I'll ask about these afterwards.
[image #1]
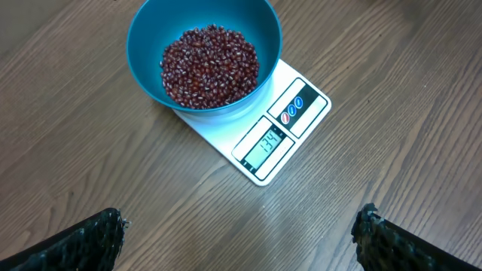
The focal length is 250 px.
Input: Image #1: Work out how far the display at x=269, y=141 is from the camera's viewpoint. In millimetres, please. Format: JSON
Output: {"estimate_mm": 315}
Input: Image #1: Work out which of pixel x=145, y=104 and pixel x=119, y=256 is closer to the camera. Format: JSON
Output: {"estimate": "pixel x=119, y=256"}
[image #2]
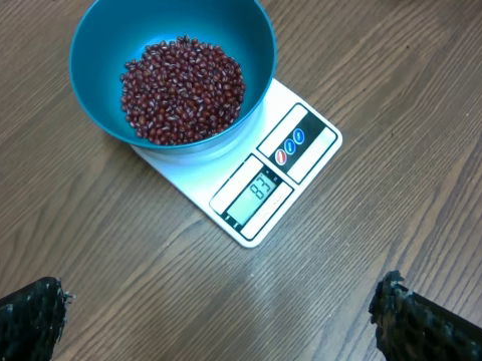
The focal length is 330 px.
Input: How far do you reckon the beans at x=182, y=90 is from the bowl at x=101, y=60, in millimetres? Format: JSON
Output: {"estimate_mm": 77}
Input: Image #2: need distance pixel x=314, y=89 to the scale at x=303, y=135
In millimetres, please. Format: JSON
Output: {"estimate_mm": 68}
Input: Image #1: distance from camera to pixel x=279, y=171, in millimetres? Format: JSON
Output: {"estimate_mm": 323}
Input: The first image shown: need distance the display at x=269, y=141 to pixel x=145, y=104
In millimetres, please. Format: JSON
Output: {"estimate_mm": 186}
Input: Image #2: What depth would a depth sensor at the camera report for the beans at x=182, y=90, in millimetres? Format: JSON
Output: {"estimate_mm": 306}
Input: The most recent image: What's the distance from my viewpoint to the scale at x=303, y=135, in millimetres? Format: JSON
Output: {"estimate_mm": 331}
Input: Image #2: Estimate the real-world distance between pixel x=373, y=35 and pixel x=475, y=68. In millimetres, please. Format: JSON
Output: {"estimate_mm": 116}
